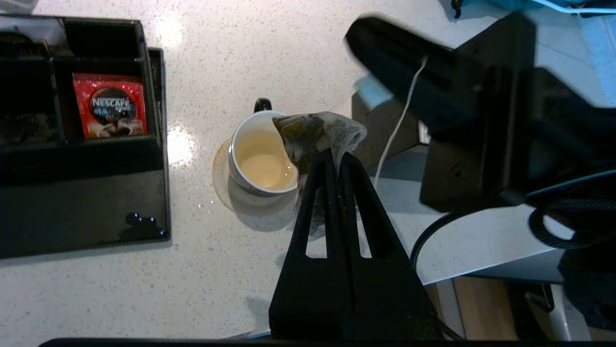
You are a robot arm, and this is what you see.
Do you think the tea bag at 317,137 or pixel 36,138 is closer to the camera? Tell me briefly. The tea bag at 317,137.
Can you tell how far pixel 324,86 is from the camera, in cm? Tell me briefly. About 48.1 cm from the camera.
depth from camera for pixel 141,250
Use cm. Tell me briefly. I'd estimate 35.2 cm.
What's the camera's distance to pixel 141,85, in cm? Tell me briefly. Maybe 33.4 cm.
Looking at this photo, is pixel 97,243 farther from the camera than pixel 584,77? no
